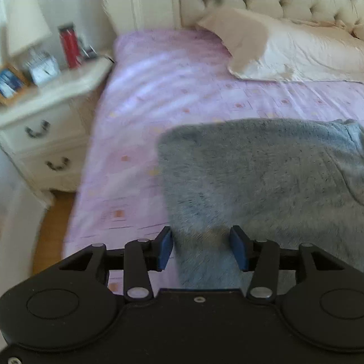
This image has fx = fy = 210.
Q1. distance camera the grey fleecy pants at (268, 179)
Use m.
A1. 0.164 m

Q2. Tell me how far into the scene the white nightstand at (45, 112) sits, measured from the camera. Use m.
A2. 0.553 m

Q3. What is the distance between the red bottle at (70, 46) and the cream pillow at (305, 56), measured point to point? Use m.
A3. 0.742 m

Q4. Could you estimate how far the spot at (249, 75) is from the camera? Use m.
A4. 0.381 m

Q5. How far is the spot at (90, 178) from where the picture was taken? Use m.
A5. 0.256 m

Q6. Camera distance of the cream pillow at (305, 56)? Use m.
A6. 0.392 m

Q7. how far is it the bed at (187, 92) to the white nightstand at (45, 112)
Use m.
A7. 0.506 m

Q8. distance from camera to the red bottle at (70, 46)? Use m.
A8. 0.545 m

